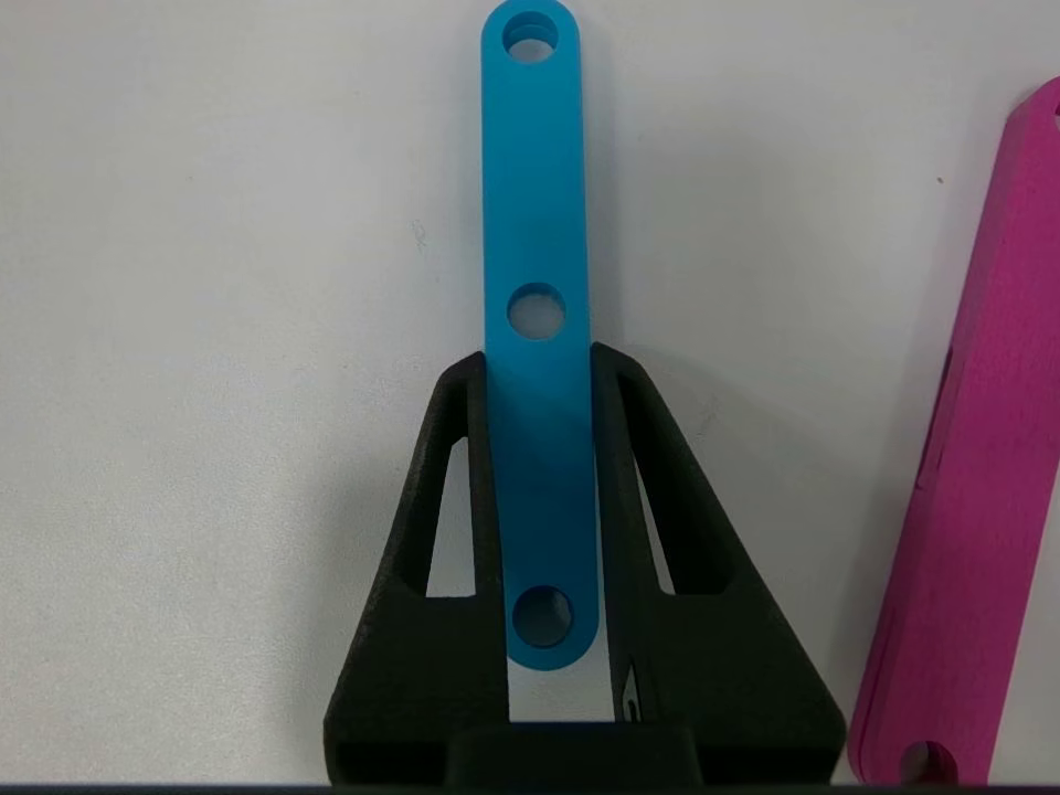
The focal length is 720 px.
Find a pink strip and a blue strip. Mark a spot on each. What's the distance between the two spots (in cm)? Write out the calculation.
Pink strip: at (965, 559), depth ≈ 11.2 cm
Blue strip: at (533, 136), depth ≈ 12.3 cm
Offset in the image plane ≈ 9.7 cm
Depth offset = 12.3 - 11.2 = 1.1 cm
Distance = √(offset in the image plane² + depth offset²) = √(9.7² + 1.1²) = 9.8 cm
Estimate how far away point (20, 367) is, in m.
0.13
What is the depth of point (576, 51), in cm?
12.4
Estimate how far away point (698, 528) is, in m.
0.09
